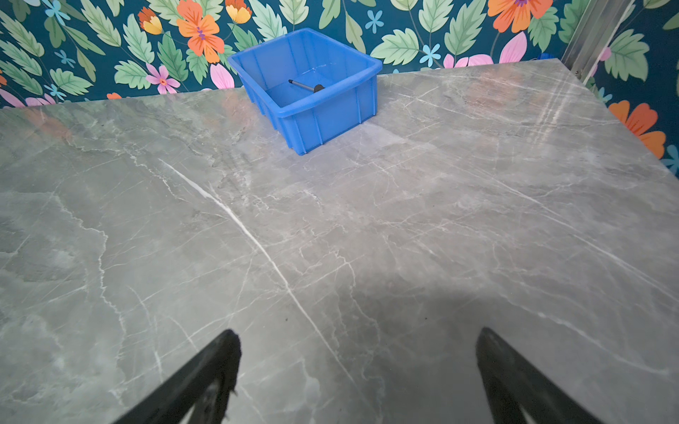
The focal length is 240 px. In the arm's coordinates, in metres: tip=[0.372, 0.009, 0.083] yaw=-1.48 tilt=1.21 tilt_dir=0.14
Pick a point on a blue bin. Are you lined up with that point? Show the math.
Blue bin: pixel (302, 56)
Spot straight below the gripper: (362, 373)
Error right in the image ≈ -0.077 m
Error up in the image ≈ 0.408 m
Image right, in the arm's axes = (cos(yaw), sin(yaw)) = (cos(-1.48), sin(-1.48)) = (0.091, -0.996)
Image up, in the arm's axes = (-sin(yaw), cos(yaw)) = (0.996, 0.091)
Move = error right × image right + error up × image up = -0.077 × (0.091, -0.996) + 0.408 × (0.996, 0.091) = (0.399, 0.114) m
Target = tip + move = (0.372, 0.009) + (0.399, 0.114) = (0.771, 0.123) m
Distance to move = √(0.399² + 0.114²) = 0.415 m
Lined up (within 0.02 m)? 0.415 ≥ 0.02, so no
